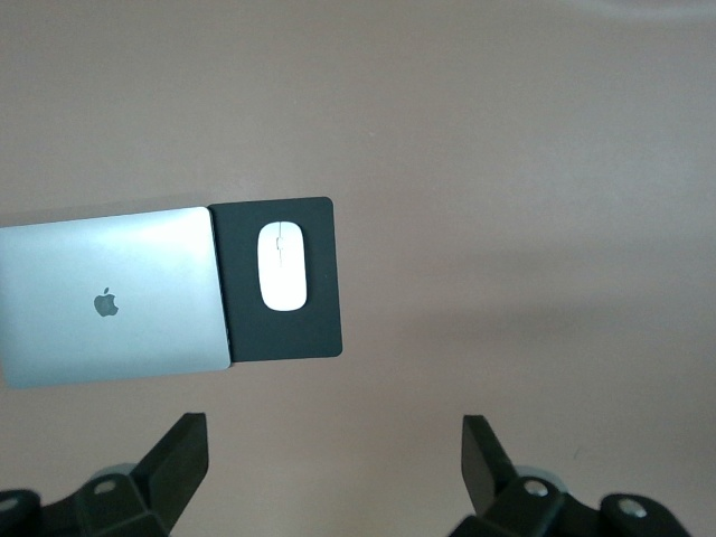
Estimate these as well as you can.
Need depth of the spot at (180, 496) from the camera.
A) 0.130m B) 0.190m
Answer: A
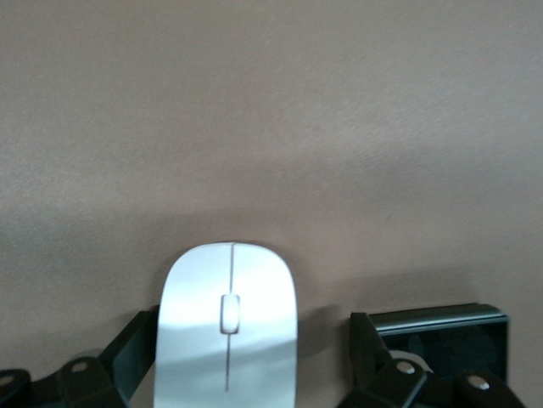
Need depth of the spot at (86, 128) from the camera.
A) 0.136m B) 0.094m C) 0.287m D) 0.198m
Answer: A
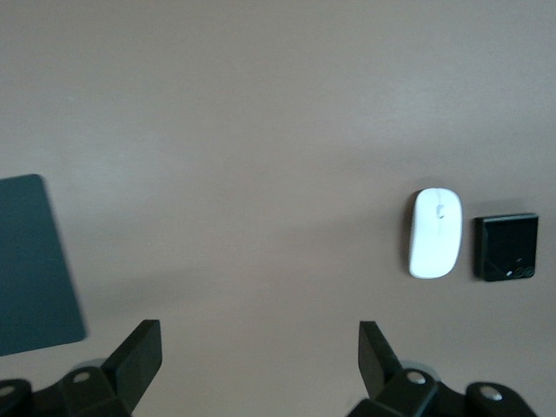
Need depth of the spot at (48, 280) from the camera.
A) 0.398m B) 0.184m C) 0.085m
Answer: A
